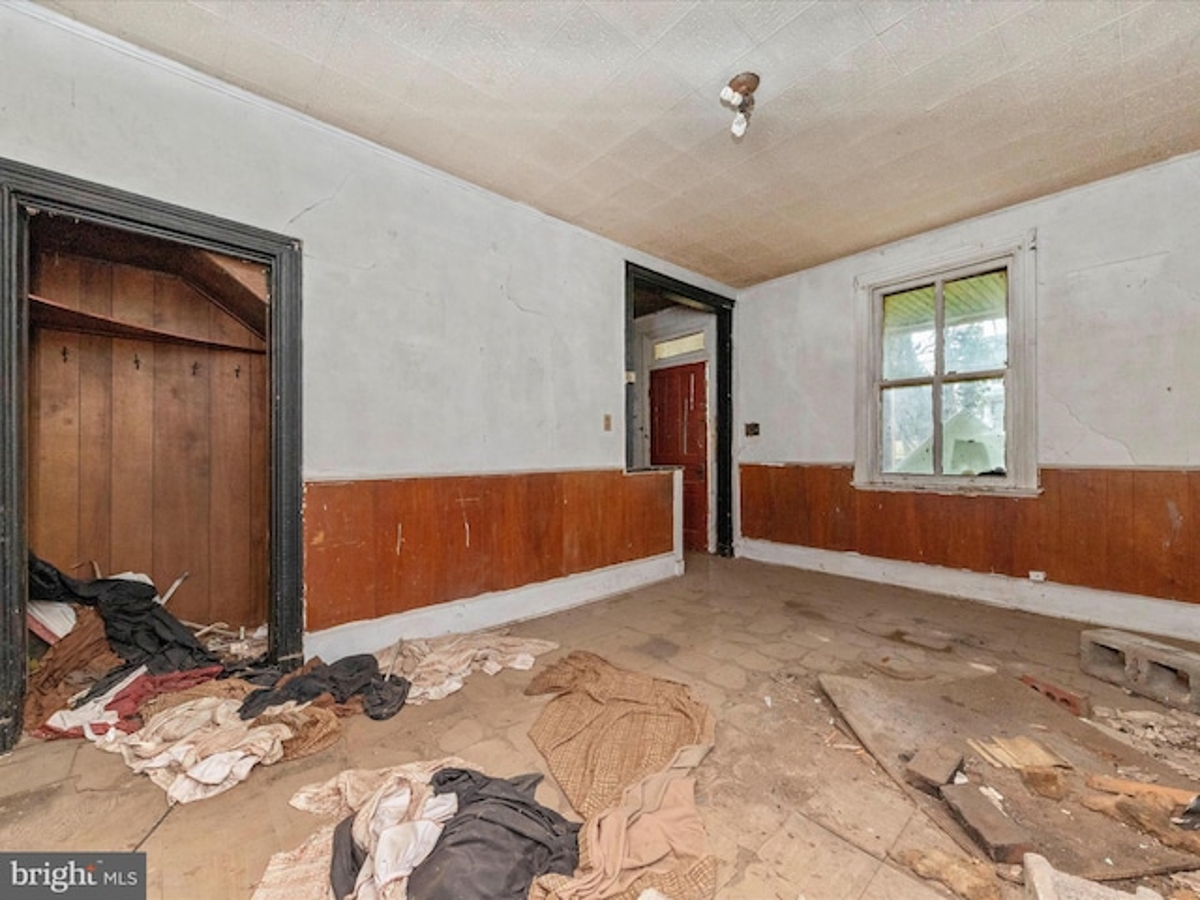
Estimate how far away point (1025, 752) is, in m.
1.811
